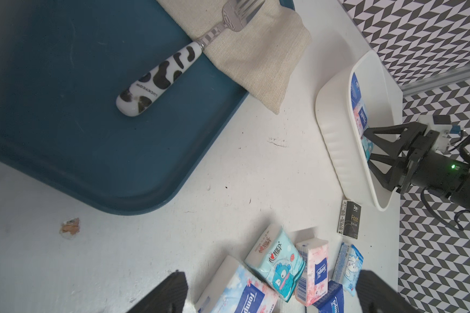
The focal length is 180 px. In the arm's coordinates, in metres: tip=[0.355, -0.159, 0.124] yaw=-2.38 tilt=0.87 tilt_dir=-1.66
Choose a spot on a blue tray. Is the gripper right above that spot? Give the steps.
Blue tray: at (75, 50)
Where the gripper would land: (187, 232)
Gap right in the image ≈ -0.079 m
Gap up in the image ≈ 0.128 m
Image right, in the arm's axes = (cos(yaw), sin(yaw)) = (cos(-2.38), sin(-2.38)) = (-0.724, -0.690)
Image up, in the arm's axes = (-sin(yaw), cos(yaw)) = (0.690, -0.724)
Move = gap right × image right + gap up × image up = -0.079 × (-0.724, -0.690) + 0.128 × (0.690, -0.724) = (0.146, -0.038) m
Target = tip + move = (0.355, -0.159) + (0.146, -0.038) = (0.501, -0.197) m
Length of the move = √(0.146² + (-0.038)²) = 0.151 m
Lined up (within 0.02 m)? 0.151 ≥ 0.02, so no
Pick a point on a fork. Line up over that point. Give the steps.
Fork: at (137, 98)
Where the gripper would land: (187, 232)
Gap right in the image ≈ -0.046 m
Gap up in the image ≈ 0.102 m
Image right, in the arm's axes = (cos(yaw), sin(yaw)) = (cos(-2.38), sin(-2.38)) = (-0.724, -0.690)
Image up, in the arm's axes = (-sin(yaw), cos(yaw)) = (0.690, -0.724)
Move = gap right × image right + gap up × image up = -0.046 × (-0.724, -0.690) + 0.102 × (0.690, -0.724) = (0.104, -0.042) m
Target = tip + move = (0.355, -0.159) + (0.104, -0.042) = (0.459, -0.201) m
Length of the move = √(0.104² + (-0.042)²) = 0.112 m
Lined up already (within 0.02 m)? 0.112 ≥ 0.02, so no
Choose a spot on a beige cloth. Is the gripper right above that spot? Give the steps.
Beige cloth: at (257, 55)
Where the gripper would land: (187, 232)
Gap right in the image ≈ 0.060 m
Gap up in the image ≈ 0.174 m
Image right, in the arm's axes = (cos(yaw), sin(yaw)) = (cos(-2.38), sin(-2.38)) = (-0.724, -0.690)
Image up, in the arm's axes = (-sin(yaw), cos(yaw)) = (0.690, -0.724)
Move = gap right × image right + gap up × image up = 0.060 × (-0.724, -0.690) + 0.174 × (0.690, -0.724) = (0.077, -0.167) m
Target = tip + move = (0.355, -0.159) + (0.077, -0.167) = (0.432, -0.326) m
Length of the move = √(0.077² + (-0.167)²) = 0.184 m
Lined up (within 0.02 m)? 0.184 ≥ 0.02, so no
